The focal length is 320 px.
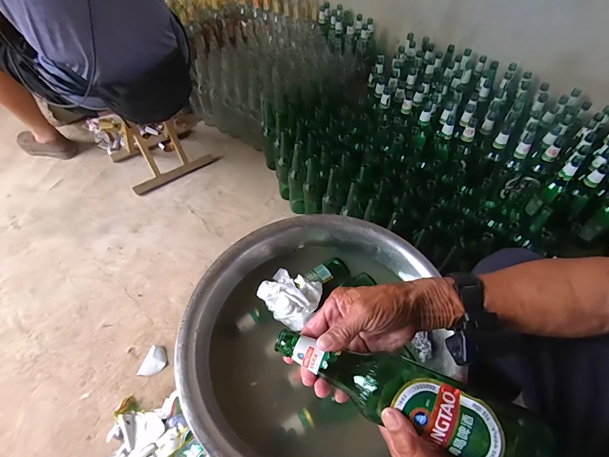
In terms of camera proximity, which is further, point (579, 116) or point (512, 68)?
point (512, 68)

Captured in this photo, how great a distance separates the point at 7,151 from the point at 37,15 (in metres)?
0.901

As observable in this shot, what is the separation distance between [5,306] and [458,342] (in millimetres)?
1143

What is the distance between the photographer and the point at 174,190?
3.890 ft

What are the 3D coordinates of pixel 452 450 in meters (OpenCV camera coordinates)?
(0.130, 0.195, 0.263)

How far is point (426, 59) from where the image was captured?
1423 mm

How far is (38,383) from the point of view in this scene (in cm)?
77.5

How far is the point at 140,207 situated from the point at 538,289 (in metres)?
1.161

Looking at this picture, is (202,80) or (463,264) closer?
(463,264)

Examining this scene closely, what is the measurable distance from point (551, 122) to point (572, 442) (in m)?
1.129

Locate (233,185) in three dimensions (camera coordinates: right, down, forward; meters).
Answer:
(-0.259, -0.155, 1.212)

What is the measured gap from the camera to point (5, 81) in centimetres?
108.6

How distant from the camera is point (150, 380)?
773mm

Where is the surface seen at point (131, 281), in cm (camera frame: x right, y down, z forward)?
(-49.4, 15.5, 95.3)

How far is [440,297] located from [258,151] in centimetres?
113.7

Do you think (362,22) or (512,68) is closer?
(512,68)

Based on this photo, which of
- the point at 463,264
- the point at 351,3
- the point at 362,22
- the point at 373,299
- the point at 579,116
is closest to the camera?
the point at 373,299

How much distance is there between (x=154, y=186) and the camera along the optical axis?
3.910ft

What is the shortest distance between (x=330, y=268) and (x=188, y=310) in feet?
0.900

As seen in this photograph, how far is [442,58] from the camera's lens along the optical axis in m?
1.324

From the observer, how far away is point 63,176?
4.256ft

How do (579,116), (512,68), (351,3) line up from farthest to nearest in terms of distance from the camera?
(351,3), (512,68), (579,116)

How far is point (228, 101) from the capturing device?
1.323m
